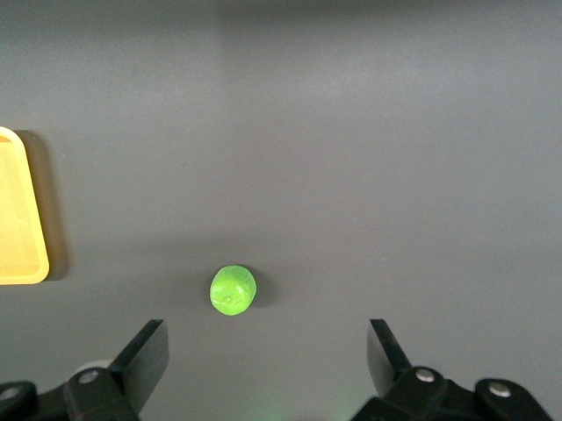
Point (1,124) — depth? 55.5 centimeters.
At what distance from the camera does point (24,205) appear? 58.1 centimeters.
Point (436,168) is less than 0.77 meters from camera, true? Yes.
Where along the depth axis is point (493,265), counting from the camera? 58.7 centimeters.
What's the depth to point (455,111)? 53.3 centimeters.
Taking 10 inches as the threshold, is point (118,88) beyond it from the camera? Yes.
